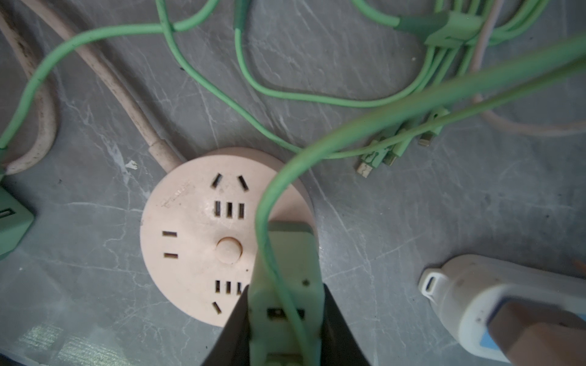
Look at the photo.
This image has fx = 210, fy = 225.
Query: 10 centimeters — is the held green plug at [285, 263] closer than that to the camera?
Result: yes
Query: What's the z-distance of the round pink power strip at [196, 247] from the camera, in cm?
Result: It's 11.4 centimeters away.
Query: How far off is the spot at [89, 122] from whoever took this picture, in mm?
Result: Looks like 129 millimeters.
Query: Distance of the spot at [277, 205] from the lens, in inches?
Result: 4.2 inches.
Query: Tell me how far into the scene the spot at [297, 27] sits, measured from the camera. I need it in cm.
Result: That's 11.4 centimeters.
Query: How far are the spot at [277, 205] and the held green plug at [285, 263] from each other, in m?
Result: Straight line: 0.034 meters.
